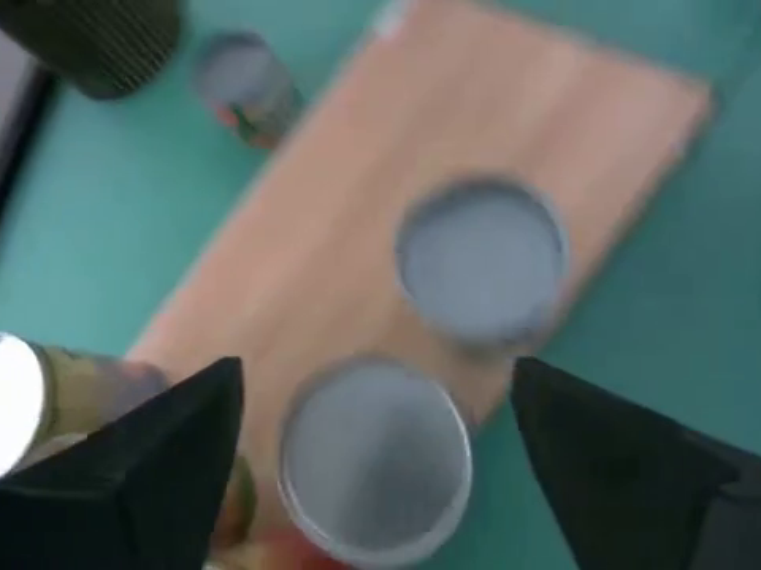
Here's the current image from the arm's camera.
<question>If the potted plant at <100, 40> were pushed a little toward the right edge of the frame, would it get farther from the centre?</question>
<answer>No.</answer>
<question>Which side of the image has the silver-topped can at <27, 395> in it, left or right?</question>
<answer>Left.</answer>
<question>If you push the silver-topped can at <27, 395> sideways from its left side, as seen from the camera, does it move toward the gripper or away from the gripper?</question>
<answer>Toward the gripper.</answer>
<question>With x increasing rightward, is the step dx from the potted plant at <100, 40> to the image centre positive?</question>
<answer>Yes.</answer>
